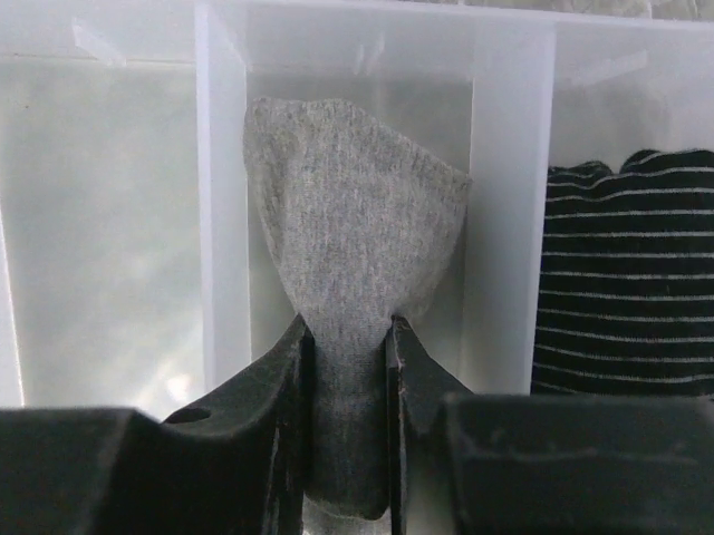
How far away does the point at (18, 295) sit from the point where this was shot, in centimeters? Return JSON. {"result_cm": 15.4}
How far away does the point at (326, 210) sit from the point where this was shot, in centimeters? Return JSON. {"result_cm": 12.3}
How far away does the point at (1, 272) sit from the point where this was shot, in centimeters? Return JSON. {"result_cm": 15.2}
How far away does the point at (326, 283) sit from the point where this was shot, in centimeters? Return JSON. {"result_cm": 12.3}
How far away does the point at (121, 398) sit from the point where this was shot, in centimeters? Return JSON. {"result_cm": 16.4}
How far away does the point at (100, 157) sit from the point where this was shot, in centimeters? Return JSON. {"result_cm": 14.9}
